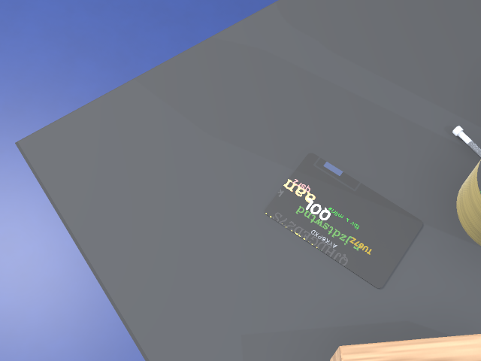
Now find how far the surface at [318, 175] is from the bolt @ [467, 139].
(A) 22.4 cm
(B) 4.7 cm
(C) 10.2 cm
C

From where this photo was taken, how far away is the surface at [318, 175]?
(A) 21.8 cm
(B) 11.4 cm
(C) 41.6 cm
C

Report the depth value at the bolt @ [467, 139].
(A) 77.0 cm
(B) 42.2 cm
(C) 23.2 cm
B

